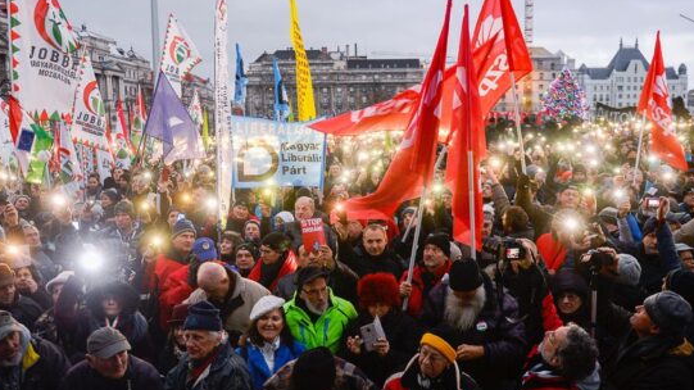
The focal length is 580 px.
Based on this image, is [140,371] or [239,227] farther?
[239,227]

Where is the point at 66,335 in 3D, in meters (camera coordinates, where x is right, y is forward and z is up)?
(-1.90, 3.89, -0.95)

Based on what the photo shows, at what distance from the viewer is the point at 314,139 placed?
22.0 feet

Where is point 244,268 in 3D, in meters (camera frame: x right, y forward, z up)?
(-0.96, 5.42, -0.69)

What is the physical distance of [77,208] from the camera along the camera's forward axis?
8.75 metres

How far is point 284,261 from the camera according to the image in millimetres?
5113

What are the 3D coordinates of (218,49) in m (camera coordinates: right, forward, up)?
(-1.30, 5.90, 1.48)

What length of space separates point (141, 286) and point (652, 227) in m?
4.63

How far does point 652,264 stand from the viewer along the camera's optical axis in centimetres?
504

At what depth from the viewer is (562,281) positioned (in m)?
3.86

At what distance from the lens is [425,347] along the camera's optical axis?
3.01 meters

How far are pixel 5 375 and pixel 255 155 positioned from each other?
3724 millimetres

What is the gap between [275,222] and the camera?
7009mm

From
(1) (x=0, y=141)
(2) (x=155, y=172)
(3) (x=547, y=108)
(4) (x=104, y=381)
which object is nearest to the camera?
(4) (x=104, y=381)

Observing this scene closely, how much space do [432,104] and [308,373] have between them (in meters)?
2.66

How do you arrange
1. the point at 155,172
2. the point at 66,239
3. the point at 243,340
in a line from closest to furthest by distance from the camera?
the point at 243,340 → the point at 66,239 → the point at 155,172

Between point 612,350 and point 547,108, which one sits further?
point 547,108

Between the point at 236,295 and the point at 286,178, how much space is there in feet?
8.81

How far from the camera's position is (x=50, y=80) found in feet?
23.4

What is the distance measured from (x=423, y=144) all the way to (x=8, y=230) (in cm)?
493

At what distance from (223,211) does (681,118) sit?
21.2m

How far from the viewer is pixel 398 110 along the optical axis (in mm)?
6726

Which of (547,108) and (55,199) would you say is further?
(547,108)
